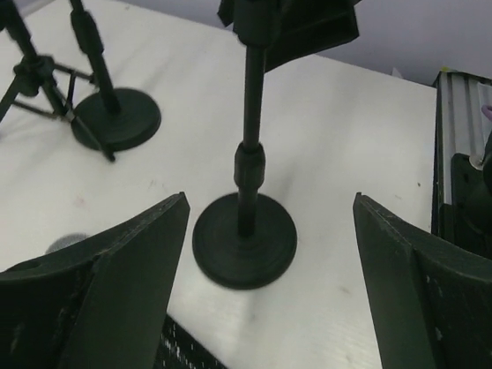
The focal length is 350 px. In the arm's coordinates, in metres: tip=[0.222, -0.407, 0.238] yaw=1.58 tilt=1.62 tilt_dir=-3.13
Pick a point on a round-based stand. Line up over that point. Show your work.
Round-based stand: pixel (238, 262)
Where the gripper would land: (256, 345)
Offset right in the image ≈ -0.022 m
Offset up in the image ≈ 0.069 m
Image right, in the arm's axes = (cos(yaw), sin(yaw)) = (cos(1.58), sin(1.58)) = (-0.009, 1.000)
Image up, in the arm's axes = (-sin(yaw), cos(yaw)) = (-1.000, -0.009)
Move = offset right * image right + offset up * image up = -0.022 * (-0.009, 1.000) + 0.069 * (-1.000, -0.009) = (-0.069, -0.023) m
Goal = tip + move = (0.222, -0.407) + (-0.069, -0.023) = (0.153, -0.430) m
Length of the move = sqrt((-0.069)^2 + (-0.023)^2) = 0.073 m
Lined up before moving (within 0.02 m)? 0.073 >= 0.02, so no
